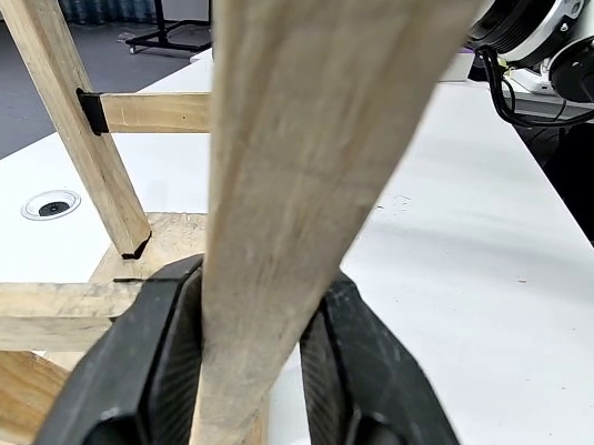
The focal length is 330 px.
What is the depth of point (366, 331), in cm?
6.0
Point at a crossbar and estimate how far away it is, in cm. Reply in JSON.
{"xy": [154, 110], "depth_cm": 21.1}
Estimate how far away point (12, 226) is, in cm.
33.9
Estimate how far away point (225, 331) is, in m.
0.08
